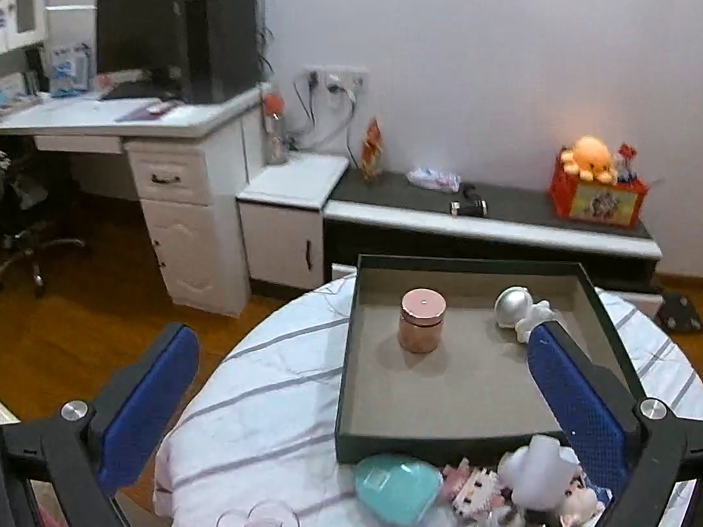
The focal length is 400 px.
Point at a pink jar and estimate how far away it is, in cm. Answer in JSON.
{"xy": [421, 319], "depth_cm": 37.4}
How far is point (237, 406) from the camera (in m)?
0.328
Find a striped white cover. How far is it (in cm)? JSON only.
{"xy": [252, 439], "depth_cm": 29.8}
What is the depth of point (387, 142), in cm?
150.3
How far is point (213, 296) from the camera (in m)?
1.342
